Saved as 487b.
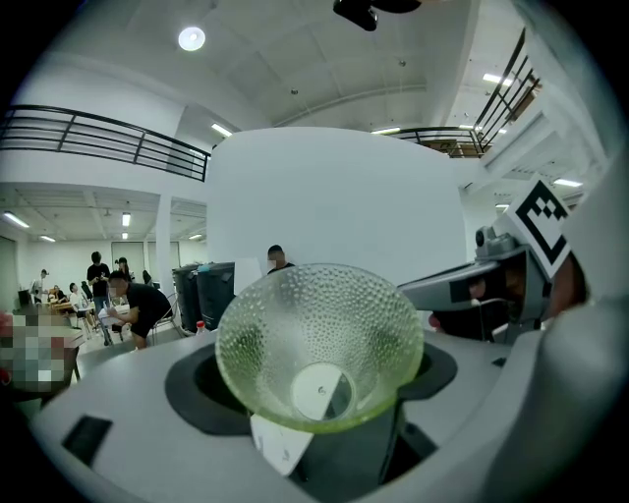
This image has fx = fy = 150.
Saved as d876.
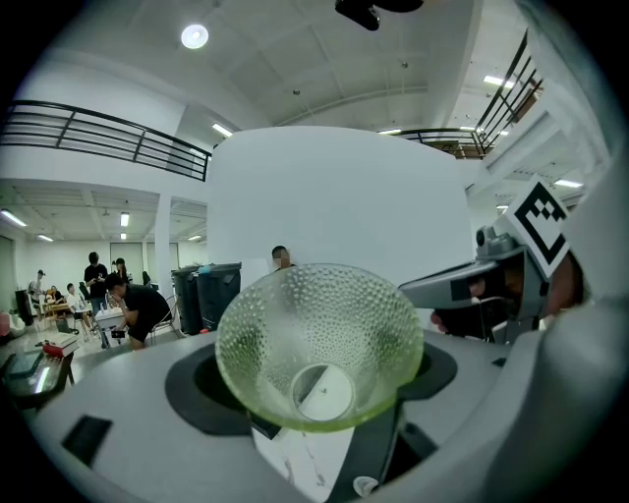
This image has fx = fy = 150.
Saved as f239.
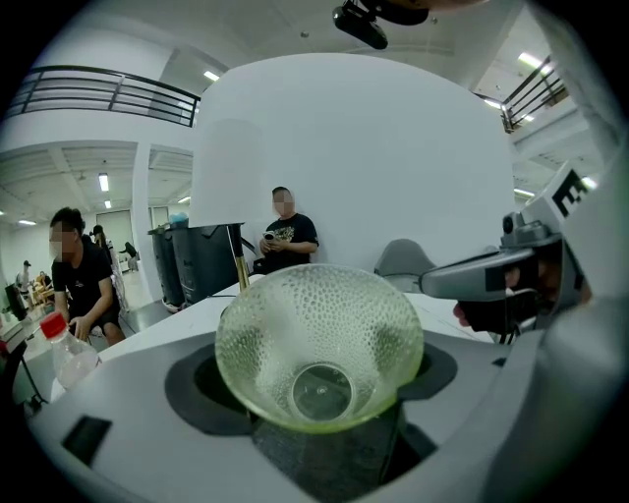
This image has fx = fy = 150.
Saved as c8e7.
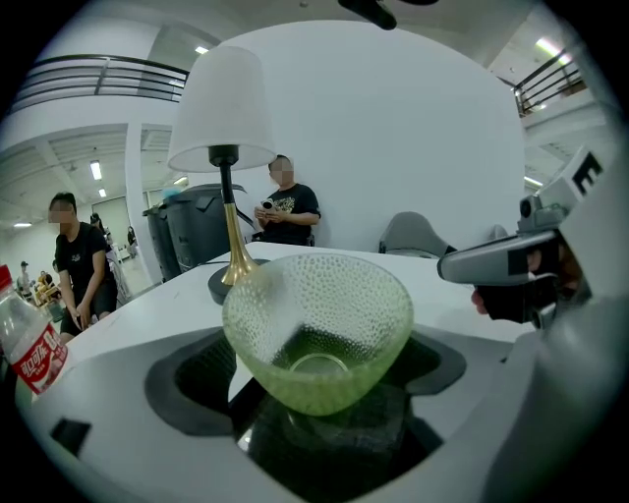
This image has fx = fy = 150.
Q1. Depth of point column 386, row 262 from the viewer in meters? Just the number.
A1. 0.32

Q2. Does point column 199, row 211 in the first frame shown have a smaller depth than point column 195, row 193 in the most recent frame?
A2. No.

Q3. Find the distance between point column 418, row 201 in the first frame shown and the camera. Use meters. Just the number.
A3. 1.25

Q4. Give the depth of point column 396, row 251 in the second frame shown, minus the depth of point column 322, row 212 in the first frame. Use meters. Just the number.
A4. -0.29

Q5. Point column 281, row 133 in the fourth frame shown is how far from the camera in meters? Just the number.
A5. 1.08

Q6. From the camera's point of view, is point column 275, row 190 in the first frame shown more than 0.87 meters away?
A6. Yes.

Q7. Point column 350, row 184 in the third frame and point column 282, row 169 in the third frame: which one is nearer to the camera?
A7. point column 350, row 184 in the third frame

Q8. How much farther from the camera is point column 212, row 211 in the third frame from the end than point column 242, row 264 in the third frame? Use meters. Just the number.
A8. 2.16

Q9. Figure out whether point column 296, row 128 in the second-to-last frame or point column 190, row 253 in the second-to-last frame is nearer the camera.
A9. point column 190, row 253 in the second-to-last frame

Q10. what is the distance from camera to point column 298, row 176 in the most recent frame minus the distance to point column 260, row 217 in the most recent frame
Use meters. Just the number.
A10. 0.22

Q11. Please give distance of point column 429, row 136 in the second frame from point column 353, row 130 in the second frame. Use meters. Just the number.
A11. 2.71

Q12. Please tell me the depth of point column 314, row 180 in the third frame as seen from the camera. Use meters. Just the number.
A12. 1.20

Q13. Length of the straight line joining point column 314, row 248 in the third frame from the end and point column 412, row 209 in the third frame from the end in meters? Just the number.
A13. 1.10

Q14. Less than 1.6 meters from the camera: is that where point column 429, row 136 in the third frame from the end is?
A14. No.

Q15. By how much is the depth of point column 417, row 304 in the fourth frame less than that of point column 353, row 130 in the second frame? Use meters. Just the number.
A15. 1.25

